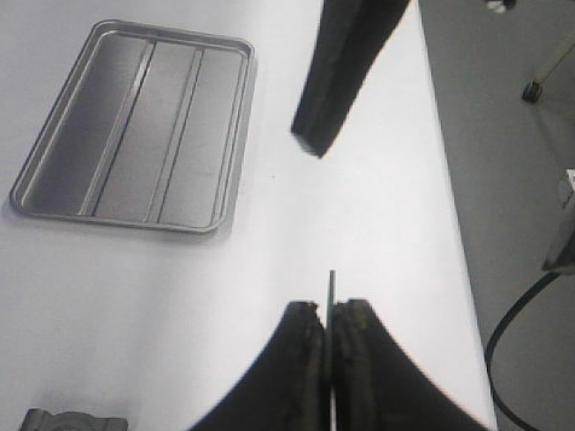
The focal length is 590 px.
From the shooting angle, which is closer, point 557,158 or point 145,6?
point 145,6

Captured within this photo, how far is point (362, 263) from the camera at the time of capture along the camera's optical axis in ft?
1.41

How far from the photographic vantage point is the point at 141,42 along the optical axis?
563 millimetres

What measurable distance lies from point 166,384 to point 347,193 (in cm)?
20.3

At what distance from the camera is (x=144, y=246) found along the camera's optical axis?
419 millimetres

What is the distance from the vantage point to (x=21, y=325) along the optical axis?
0.37m

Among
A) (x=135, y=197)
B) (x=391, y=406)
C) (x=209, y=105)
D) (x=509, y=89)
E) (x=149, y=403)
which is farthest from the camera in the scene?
(x=509, y=89)

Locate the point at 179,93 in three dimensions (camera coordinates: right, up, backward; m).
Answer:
(-0.094, 0.107, -0.525)

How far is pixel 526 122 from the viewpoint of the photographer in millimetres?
2012

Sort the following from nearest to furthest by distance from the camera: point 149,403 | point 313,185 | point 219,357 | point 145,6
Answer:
point 149,403 < point 219,357 < point 313,185 < point 145,6

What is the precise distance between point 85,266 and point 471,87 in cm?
195.4

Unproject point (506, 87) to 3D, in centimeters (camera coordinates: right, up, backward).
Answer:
(80.7, 47.2, -213.8)

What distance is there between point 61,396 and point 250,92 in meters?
0.30

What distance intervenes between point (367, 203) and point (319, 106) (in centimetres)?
31.7

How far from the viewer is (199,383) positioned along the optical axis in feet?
1.18

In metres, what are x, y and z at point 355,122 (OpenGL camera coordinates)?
(0.062, 0.084, -0.530)

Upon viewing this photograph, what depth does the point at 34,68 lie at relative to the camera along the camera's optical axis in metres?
0.53

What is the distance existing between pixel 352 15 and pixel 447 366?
0.29m

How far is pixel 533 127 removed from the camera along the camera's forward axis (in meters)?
2.00

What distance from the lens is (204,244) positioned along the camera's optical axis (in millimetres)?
426

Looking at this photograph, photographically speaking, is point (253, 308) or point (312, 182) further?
point (312, 182)

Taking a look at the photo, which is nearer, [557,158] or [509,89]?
[557,158]
